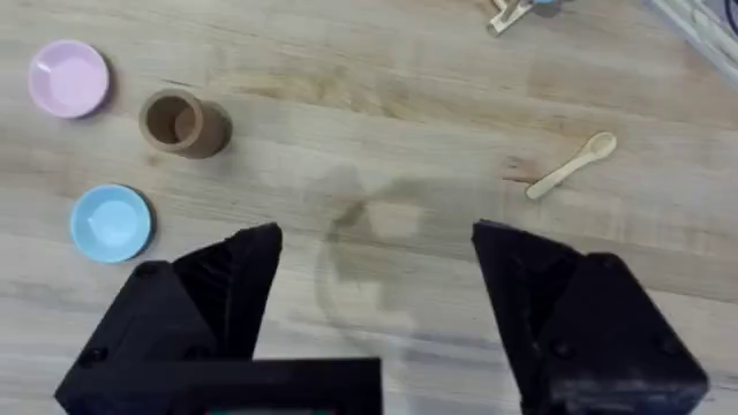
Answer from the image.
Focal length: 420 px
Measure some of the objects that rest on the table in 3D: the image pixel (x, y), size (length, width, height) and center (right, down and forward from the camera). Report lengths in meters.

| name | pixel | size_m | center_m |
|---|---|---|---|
| brown wooden cup | [174, 121] | [0.067, 0.055, 0.058] | [-0.174, -0.077, 0.409] |

